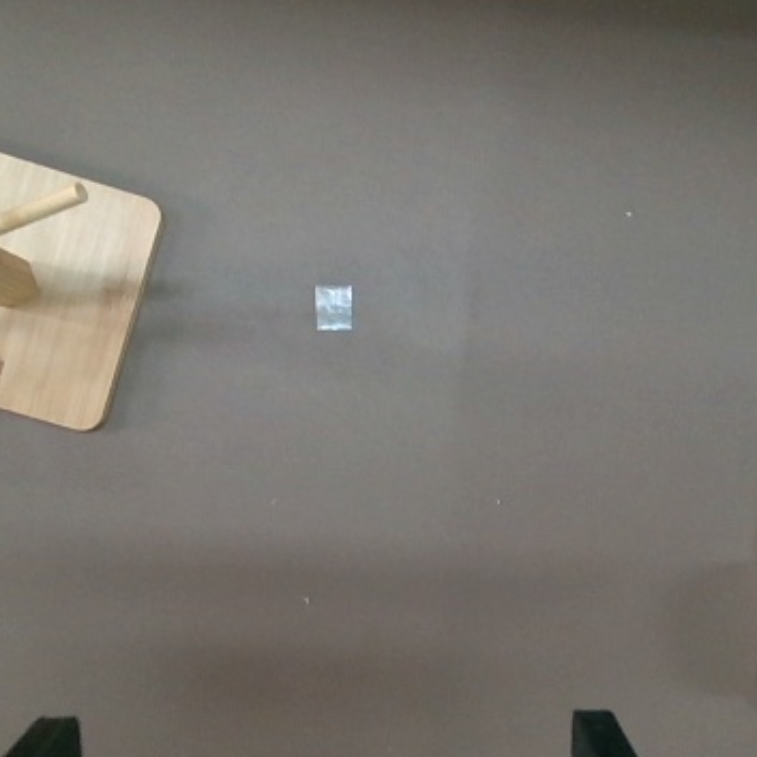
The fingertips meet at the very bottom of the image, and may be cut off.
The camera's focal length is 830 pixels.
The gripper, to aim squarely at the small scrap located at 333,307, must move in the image up.
